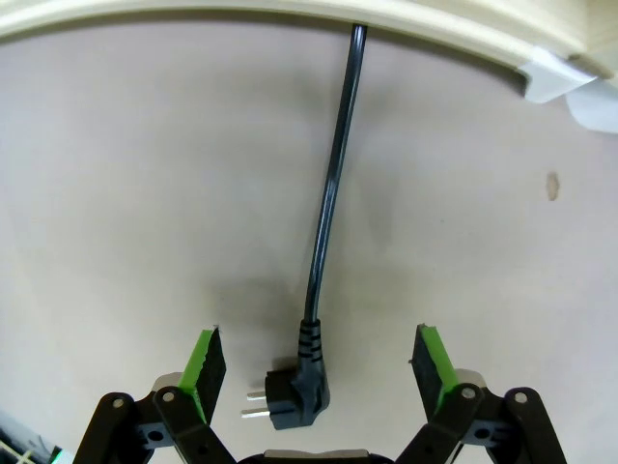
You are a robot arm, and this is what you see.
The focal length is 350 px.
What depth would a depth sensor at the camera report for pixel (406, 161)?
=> 17.0cm
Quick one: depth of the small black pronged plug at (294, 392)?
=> 18.2cm
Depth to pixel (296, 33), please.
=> 15.7cm
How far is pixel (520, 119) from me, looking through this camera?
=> 15.7cm
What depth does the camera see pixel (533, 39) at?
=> 9.5cm
